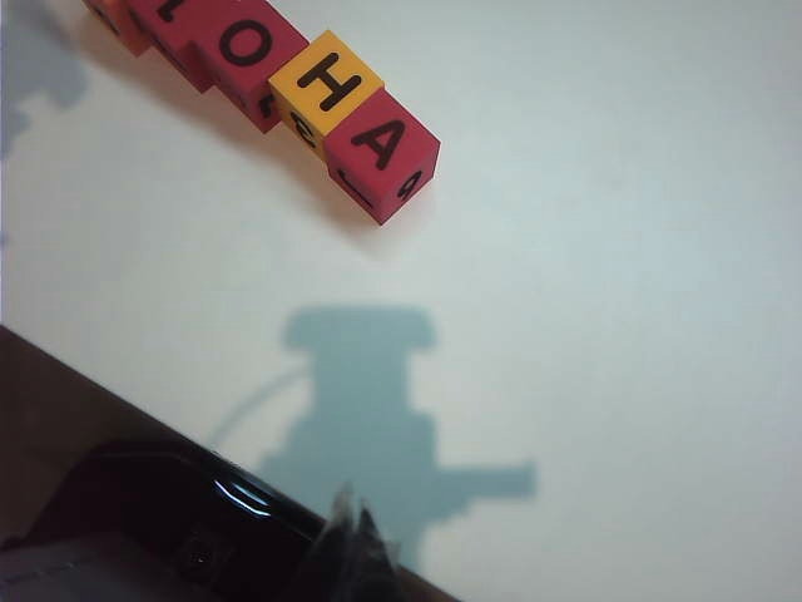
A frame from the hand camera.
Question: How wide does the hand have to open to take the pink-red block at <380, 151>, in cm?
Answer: 6.5 cm wide.

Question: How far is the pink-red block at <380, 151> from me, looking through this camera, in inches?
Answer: Close to 13.2 in.

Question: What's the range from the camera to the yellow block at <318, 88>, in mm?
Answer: Looks like 341 mm.

